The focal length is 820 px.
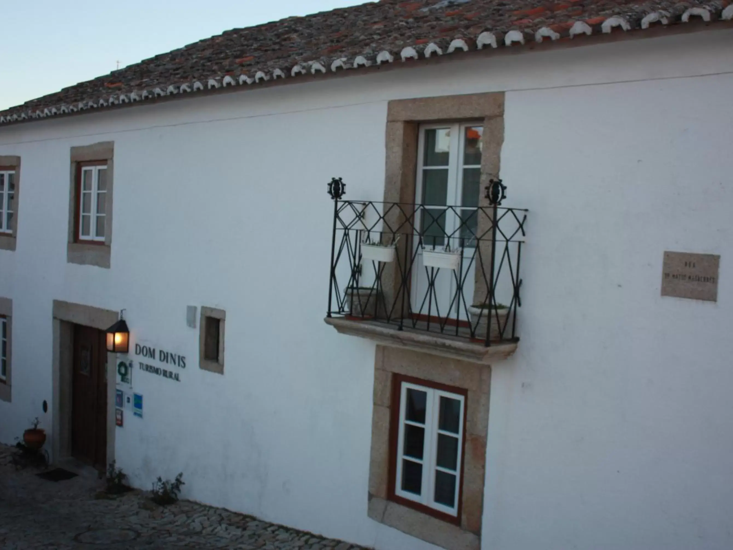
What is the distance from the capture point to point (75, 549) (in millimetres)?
7701

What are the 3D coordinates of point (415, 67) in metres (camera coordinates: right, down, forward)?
(0.38, -1.61, 6.38)

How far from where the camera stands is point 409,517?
252 inches

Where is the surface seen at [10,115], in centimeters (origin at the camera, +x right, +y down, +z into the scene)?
(-473, -212, 1088)

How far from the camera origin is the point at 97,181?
10.2 meters

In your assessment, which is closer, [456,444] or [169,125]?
[456,444]

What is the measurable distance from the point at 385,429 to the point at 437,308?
3.62 ft

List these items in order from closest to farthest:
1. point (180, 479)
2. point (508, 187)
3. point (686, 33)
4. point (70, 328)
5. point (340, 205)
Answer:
point (686, 33) → point (508, 187) → point (340, 205) → point (180, 479) → point (70, 328)

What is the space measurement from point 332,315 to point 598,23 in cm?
329

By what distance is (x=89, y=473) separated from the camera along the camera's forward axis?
10467 mm

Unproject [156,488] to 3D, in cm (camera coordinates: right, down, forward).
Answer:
(-234, 238, 916)

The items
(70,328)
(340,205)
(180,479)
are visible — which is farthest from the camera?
(70,328)

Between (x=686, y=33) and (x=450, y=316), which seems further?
(x=450, y=316)

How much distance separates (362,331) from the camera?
248 inches

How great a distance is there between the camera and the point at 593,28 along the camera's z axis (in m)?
5.02

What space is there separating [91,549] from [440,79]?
17.4 ft

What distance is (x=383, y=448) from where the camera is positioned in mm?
6584

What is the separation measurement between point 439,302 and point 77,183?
607 cm

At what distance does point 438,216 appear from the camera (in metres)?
6.46

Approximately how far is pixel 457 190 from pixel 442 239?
1.38ft

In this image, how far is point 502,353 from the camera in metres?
5.65

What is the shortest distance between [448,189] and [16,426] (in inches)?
328

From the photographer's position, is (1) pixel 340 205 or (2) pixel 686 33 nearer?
(2) pixel 686 33
